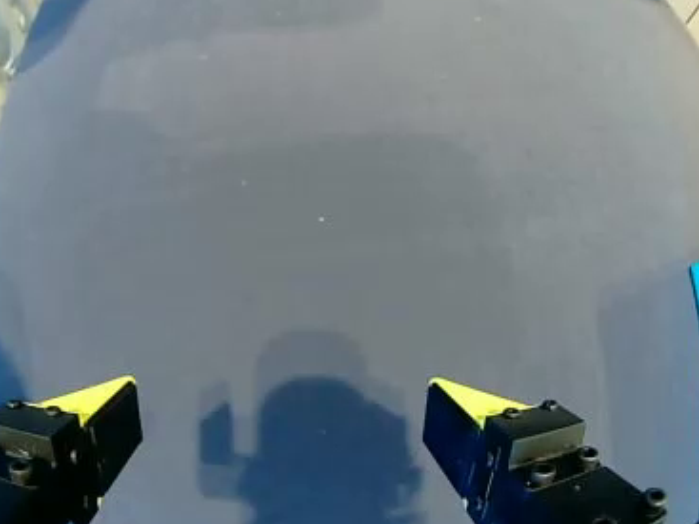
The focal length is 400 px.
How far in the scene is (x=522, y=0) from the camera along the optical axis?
0.351 meters

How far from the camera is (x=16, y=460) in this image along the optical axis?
5.2 centimetres

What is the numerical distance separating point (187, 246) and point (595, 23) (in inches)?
20.12

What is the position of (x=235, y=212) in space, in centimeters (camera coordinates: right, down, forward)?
(-7.8, -3.4, 26.4)

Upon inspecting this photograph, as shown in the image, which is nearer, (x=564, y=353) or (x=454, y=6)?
(x=564, y=353)

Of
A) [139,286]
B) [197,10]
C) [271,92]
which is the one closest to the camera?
[139,286]

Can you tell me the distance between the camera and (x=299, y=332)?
24.8cm

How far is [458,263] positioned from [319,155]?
12.4cm

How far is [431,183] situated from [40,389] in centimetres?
32.5

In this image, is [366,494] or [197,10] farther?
[197,10]

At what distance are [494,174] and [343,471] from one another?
0.762 feet

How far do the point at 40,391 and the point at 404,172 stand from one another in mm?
314

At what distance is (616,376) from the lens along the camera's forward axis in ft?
0.837

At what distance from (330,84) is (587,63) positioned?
284 mm

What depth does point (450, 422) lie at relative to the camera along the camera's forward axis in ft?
0.324

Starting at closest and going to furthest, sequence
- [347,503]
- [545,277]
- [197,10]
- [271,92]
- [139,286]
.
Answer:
[347,503]
[139,286]
[545,277]
[271,92]
[197,10]

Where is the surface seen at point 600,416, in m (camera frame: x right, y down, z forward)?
(0.196, 0.117, 0.247)

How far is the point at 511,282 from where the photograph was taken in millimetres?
266

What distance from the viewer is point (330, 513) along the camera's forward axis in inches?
8.65

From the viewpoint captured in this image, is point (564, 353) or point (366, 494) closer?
point (366, 494)

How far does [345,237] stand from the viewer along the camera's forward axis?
265 millimetres

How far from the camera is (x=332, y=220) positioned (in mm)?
268

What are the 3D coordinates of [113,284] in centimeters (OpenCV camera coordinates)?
(-16.3, 1.8, 24.4)
